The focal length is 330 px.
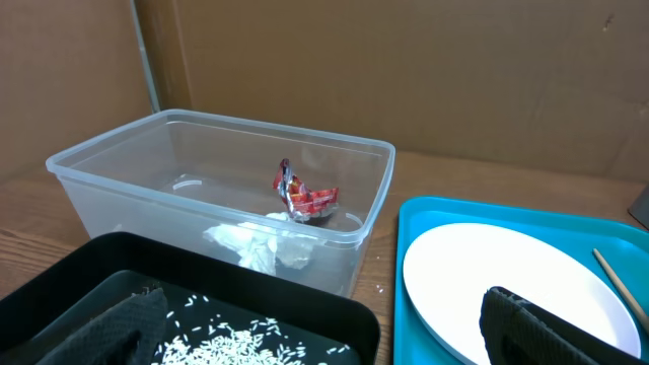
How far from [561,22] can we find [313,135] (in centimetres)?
38.9

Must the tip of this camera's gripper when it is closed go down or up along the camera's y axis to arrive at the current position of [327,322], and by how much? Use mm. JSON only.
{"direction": "down", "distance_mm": 78}

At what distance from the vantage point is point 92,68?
1.905 ft

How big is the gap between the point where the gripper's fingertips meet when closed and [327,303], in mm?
171

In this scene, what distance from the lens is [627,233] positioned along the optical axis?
39.6 centimetres

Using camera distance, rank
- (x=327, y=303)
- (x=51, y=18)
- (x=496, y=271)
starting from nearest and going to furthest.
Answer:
(x=327, y=303) → (x=496, y=271) → (x=51, y=18)

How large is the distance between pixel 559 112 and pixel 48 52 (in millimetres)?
804

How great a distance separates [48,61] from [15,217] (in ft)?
0.874

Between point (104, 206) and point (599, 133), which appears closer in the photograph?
point (104, 206)

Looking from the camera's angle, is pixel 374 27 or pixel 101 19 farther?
pixel 101 19

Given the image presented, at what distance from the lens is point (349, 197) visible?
1.378ft

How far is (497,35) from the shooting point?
487mm

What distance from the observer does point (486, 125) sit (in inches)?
21.78

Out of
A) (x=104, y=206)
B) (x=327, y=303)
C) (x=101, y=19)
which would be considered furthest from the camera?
(x=101, y=19)

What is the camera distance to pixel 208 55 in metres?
0.646

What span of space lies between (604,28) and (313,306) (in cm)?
53.6

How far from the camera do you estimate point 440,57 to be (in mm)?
523

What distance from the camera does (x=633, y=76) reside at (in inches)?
18.44

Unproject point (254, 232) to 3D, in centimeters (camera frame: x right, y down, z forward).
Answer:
(-5.7, 4.0, 26.4)

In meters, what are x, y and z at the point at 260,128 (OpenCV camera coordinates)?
(-0.083, -0.069, 0.416)

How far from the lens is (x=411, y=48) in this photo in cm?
52.9

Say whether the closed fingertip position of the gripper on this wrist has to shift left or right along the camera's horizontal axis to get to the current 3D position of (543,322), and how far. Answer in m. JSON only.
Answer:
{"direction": "right", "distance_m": 0.048}

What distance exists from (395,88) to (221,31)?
0.342m

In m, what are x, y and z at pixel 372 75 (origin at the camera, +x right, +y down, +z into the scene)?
(0.081, -0.186, 0.568)

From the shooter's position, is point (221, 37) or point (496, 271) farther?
point (221, 37)

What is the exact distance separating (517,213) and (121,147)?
494 millimetres

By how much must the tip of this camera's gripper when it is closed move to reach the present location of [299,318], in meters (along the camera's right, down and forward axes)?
(-0.021, 0.079, 0.177)
